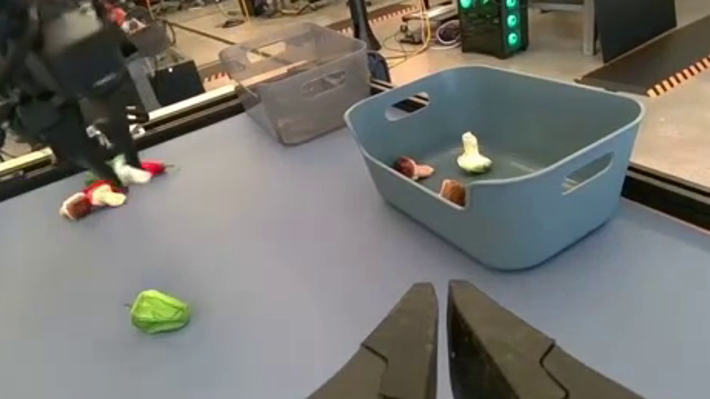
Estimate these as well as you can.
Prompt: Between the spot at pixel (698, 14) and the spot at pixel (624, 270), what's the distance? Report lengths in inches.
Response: 182.6 inches

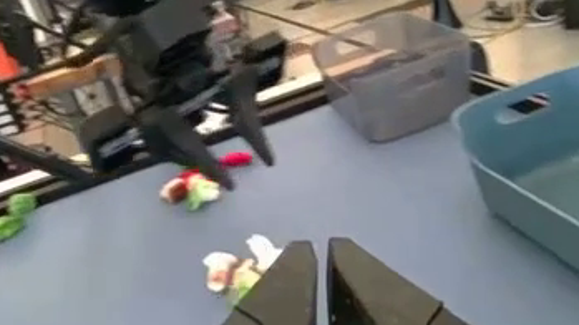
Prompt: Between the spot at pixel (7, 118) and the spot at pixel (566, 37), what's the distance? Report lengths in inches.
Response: 138.8 inches

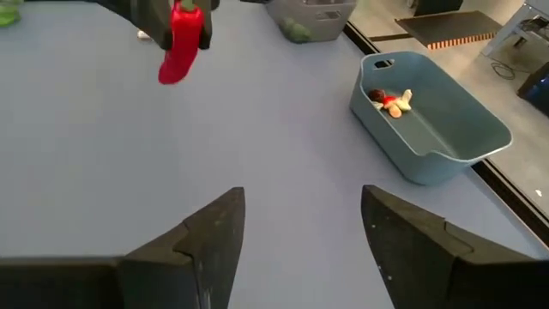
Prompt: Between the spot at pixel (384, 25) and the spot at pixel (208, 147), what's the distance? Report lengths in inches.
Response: 127.1 inches

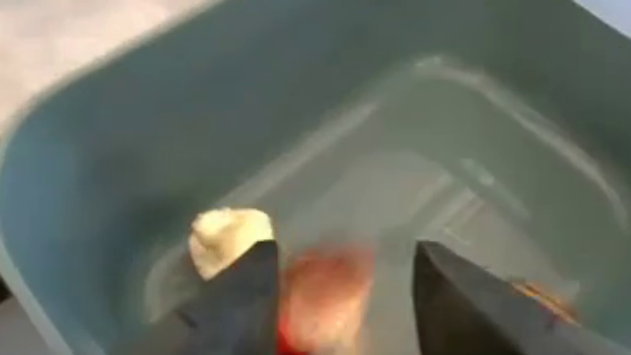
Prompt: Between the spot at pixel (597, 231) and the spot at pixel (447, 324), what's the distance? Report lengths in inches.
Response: 6.1 inches

